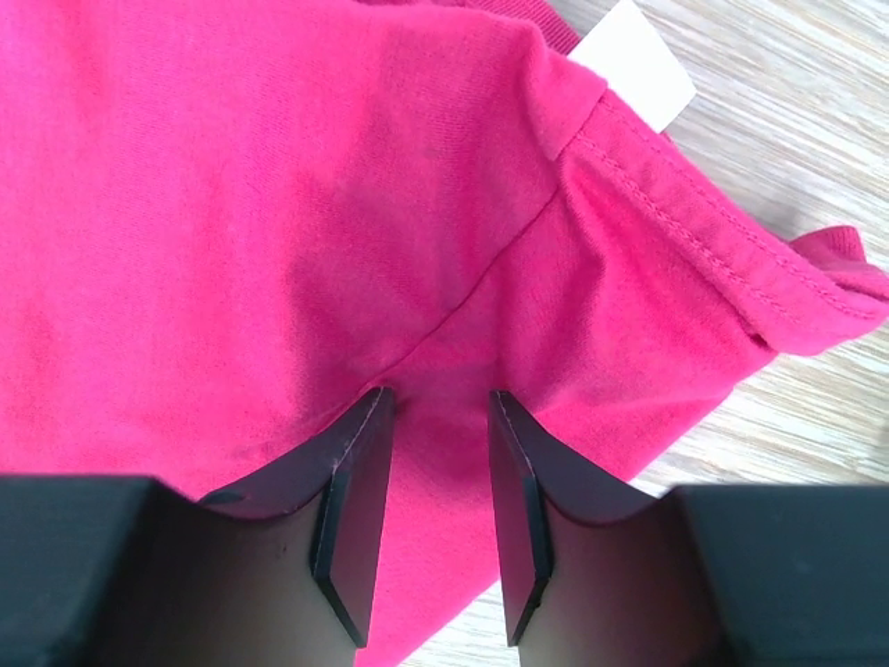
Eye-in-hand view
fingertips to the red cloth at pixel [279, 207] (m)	0.064
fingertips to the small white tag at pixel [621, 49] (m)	0.098
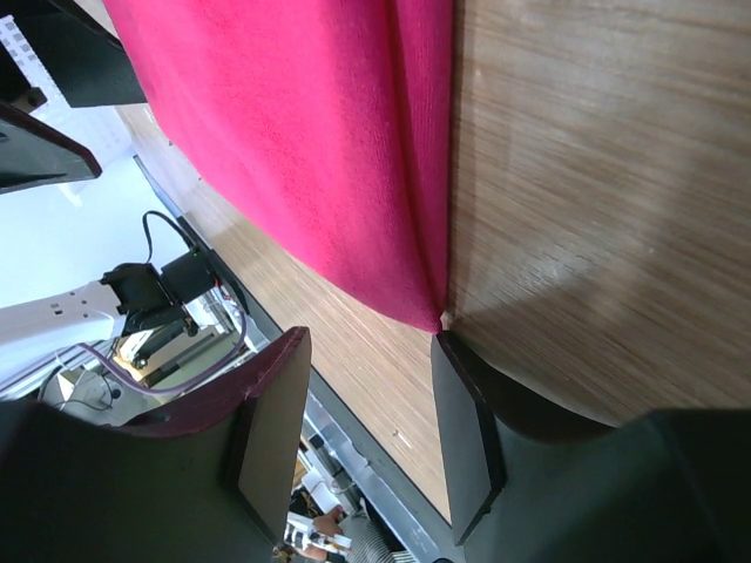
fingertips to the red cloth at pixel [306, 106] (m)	0.075
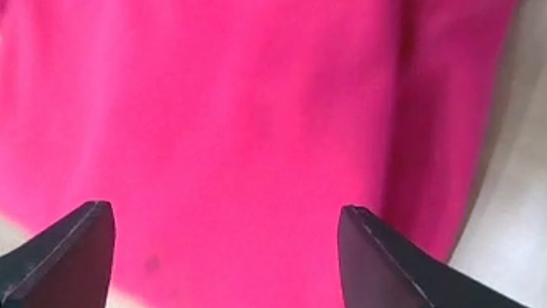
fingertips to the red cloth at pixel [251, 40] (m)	0.066
